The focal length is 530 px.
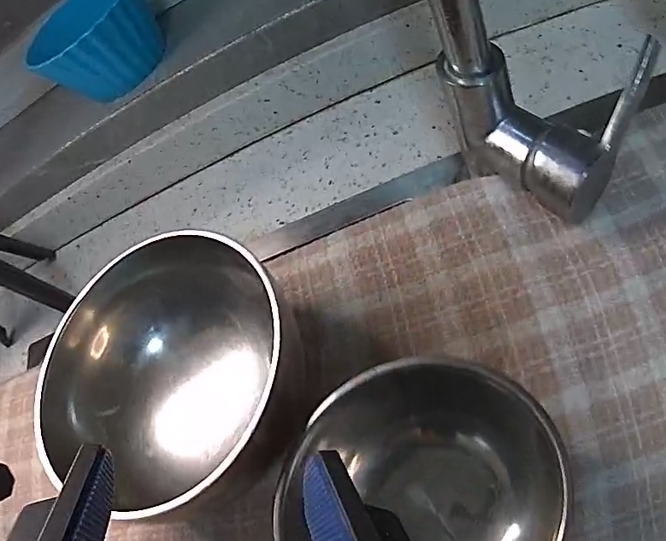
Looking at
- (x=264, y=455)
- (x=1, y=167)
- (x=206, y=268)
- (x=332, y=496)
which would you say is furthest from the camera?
(x=1, y=167)

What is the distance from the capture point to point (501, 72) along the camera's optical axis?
0.736ft

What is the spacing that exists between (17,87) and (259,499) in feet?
1.449

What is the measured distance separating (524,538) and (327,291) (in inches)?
6.48

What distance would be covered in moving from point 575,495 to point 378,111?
0.285 metres

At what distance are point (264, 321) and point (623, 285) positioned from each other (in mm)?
175

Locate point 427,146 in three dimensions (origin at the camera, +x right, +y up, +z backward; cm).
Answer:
(6.6, 8.3, -34.7)

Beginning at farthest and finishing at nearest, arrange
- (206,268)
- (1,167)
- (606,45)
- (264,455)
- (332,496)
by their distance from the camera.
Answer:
(1,167)
(606,45)
(206,268)
(264,455)
(332,496)

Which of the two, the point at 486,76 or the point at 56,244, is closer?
the point at 486,76

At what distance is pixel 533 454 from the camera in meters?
0.171

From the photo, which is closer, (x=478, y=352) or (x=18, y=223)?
(x=478, y=352)

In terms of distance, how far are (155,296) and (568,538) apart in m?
0.232

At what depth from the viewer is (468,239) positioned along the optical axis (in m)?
0.270

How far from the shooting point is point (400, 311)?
0.266m

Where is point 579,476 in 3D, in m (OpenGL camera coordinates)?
(0.111, -0.082, -0.198)

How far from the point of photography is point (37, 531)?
74mm

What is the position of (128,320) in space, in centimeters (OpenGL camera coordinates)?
(-10.8, -2.6, -26.5)

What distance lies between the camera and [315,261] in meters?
0.300

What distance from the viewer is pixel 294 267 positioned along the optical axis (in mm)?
304

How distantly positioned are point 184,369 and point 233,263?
0.229ft

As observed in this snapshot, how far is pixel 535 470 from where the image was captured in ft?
0.559

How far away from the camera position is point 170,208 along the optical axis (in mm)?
414

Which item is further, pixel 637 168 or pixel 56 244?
pixel 56 244
